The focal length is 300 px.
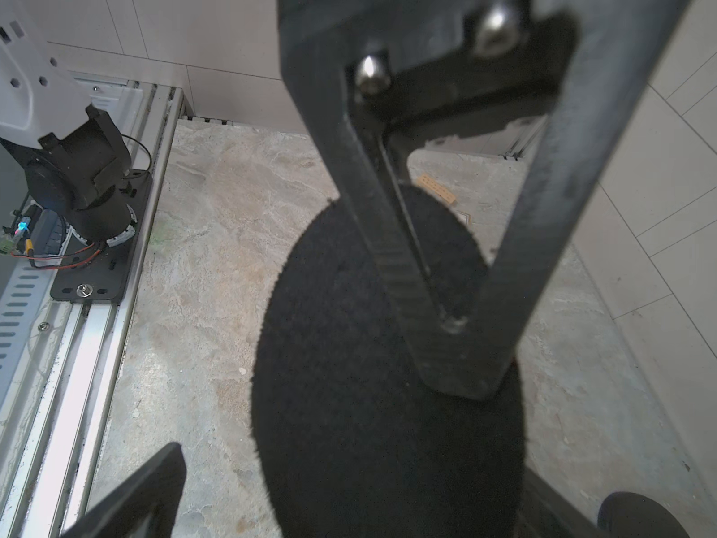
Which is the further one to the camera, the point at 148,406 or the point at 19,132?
the point at 148,406

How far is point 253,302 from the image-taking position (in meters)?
0.386

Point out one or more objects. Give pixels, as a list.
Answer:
- insole [324, 303]

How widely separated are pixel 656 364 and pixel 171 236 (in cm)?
74.6

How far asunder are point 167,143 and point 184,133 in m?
0.038

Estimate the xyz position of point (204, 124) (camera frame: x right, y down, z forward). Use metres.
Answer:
(-0.284, -0.244, 0.540)

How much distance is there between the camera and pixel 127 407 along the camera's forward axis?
28.8 centimetres

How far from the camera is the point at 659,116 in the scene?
1.727 feet

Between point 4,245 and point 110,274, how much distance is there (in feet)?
0.363

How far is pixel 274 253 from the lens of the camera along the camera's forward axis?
0.436 m

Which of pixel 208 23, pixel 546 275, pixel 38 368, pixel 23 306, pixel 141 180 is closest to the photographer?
pixel 546 275

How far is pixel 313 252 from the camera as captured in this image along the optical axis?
0.079m

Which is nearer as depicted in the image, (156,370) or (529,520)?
(529,520)

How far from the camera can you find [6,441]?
24.4cm

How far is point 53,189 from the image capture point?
0.275 m

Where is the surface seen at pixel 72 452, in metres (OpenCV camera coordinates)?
(-0.274, 0.163, 0.256)

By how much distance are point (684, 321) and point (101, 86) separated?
3.304 ft

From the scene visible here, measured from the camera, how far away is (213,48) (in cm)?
53.5
